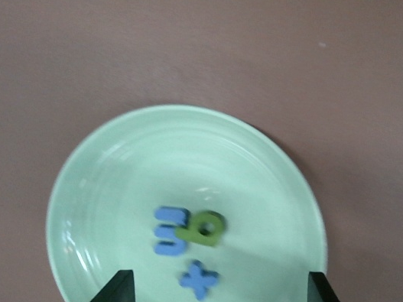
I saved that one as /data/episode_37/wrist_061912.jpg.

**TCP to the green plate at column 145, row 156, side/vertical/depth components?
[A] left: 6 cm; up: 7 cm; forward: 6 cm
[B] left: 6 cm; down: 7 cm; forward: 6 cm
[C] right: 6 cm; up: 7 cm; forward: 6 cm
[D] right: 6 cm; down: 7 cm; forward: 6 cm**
[A] left: 6 cm; up: 7 cm; forward: 6 cm

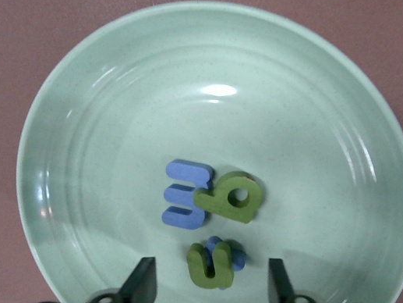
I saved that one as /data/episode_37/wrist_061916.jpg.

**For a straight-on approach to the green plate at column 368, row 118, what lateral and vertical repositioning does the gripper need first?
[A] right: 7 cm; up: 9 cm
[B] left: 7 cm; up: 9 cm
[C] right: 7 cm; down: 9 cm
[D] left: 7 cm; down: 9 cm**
[A] right: 7 cm; up: 9 cm

